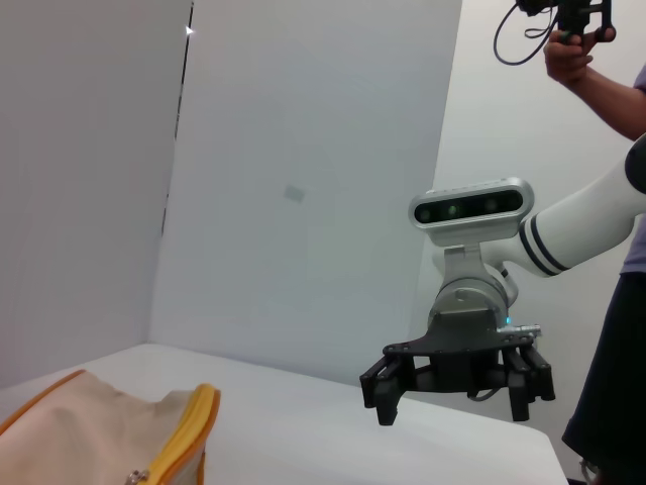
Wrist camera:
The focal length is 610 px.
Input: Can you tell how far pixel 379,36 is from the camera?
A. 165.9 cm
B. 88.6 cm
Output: B
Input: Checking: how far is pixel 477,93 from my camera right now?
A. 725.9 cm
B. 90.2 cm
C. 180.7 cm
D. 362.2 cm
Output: C
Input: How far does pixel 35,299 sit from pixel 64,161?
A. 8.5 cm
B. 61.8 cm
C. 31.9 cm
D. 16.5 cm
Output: D
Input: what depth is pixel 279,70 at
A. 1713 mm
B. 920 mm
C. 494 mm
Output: B
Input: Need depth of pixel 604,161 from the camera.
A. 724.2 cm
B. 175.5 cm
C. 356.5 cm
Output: B
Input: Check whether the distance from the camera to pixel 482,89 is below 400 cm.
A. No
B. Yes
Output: B
